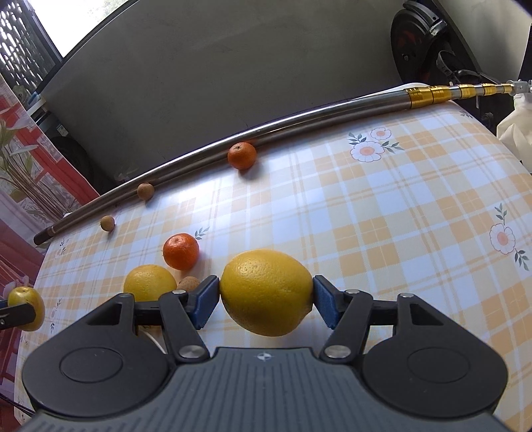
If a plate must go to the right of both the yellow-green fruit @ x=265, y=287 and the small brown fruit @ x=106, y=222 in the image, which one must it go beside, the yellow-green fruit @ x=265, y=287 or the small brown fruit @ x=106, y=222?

the yellow-green fruit

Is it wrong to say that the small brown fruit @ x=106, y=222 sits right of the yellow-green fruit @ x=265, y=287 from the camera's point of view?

yes

